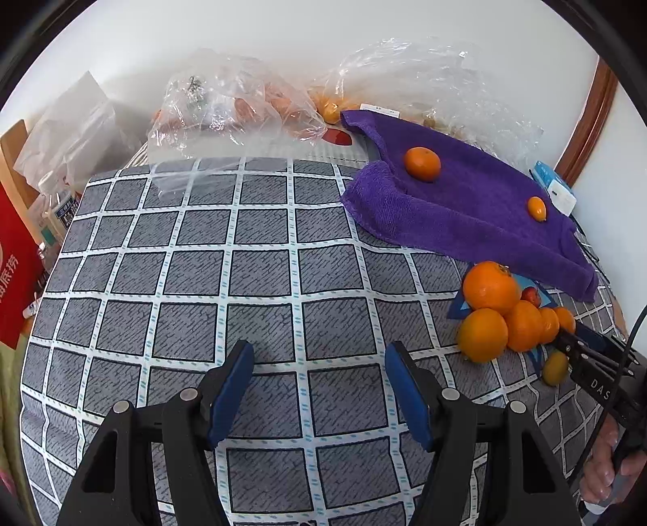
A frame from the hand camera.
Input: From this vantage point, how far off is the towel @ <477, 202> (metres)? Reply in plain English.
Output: I'd estimate 0.237 m.
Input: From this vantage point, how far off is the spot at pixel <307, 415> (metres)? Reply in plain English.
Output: I'd estimate 0.106 m.
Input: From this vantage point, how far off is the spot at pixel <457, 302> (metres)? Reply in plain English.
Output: I'd estimate 0.157 m.
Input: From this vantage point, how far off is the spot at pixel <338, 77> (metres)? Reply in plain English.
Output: I'd estimate 0.276 m.
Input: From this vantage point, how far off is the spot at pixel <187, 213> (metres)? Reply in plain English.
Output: I'd estimate 0.164 m.
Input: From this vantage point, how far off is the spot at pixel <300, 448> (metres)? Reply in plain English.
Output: I'd estimate 0.096 m.
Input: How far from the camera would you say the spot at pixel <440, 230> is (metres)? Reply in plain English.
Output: Roughly 0.164 m.
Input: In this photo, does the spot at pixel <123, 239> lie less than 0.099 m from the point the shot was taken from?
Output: No
